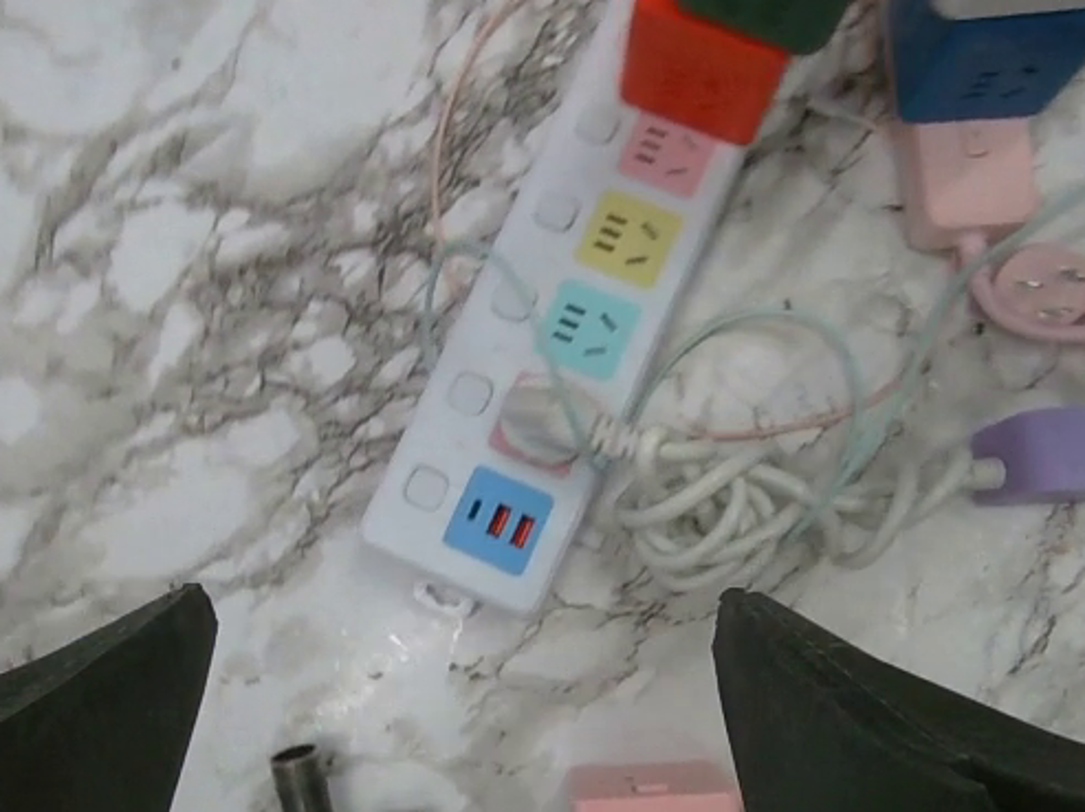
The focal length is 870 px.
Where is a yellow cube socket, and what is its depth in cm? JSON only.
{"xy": [626, 243], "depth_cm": 34.9}
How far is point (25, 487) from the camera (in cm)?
38.8
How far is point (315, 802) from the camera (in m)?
0.337
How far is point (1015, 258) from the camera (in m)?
0.348
